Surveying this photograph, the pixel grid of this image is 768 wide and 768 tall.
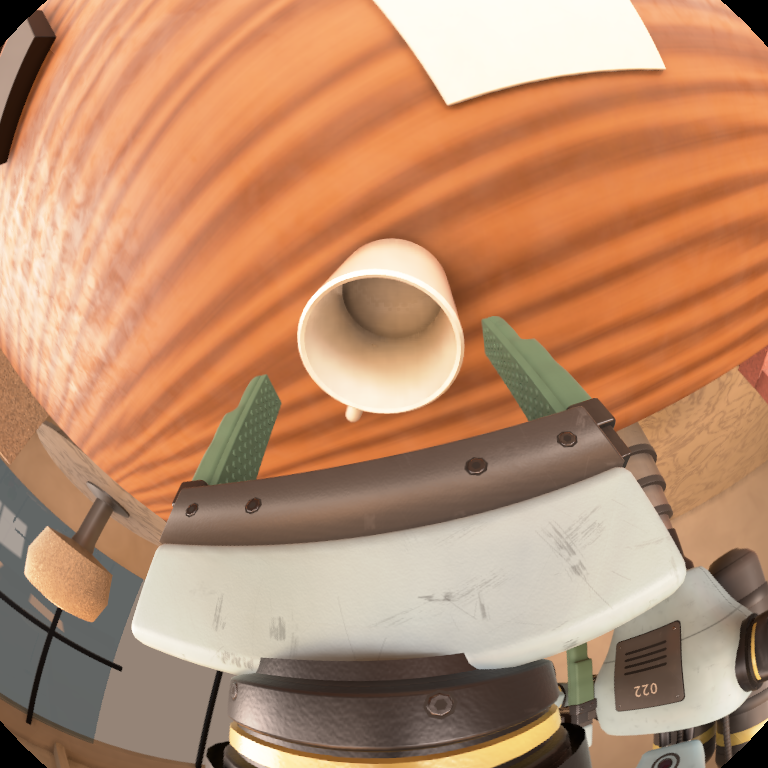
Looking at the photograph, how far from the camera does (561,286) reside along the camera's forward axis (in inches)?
8.24

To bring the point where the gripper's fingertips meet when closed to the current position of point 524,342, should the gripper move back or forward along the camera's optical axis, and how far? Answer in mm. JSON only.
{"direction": "back", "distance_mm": 39}

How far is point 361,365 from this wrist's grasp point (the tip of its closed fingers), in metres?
0.064

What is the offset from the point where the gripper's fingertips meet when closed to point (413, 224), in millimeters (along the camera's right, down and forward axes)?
(26, -103, 46)

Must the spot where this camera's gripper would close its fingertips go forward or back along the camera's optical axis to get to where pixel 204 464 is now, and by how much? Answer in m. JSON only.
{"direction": "back", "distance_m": 0.052}

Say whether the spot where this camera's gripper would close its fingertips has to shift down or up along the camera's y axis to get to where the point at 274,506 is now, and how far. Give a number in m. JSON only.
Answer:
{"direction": "down", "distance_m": 0.038}

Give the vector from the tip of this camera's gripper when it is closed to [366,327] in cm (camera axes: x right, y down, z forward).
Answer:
(-1.0, -3.6, 9.6)

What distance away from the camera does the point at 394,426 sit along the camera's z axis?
324mm

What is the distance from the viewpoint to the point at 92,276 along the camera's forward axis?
0.778 ft

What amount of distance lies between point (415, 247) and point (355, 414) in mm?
120

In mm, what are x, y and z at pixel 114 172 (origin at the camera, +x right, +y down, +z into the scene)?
(-263, -206, 165)

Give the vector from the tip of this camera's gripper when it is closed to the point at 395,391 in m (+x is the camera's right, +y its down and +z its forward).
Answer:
(0.012, 0.015, 0.046)

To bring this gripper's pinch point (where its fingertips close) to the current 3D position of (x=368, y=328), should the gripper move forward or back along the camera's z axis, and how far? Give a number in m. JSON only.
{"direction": "forward", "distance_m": 0.096}

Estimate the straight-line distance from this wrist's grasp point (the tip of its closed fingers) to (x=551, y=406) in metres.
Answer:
0.090

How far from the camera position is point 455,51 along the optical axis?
0.110m

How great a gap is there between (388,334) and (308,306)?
0.110 metres

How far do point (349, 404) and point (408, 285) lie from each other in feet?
0.332

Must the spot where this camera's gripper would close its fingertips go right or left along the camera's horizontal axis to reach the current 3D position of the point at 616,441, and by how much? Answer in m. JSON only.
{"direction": "right", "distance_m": 0.066}

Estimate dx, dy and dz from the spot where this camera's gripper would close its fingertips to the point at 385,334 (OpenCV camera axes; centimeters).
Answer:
(0.6, -3.0, 9.8)

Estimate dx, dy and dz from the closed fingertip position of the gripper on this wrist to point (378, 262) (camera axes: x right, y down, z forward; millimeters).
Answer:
(2, -50, -8)
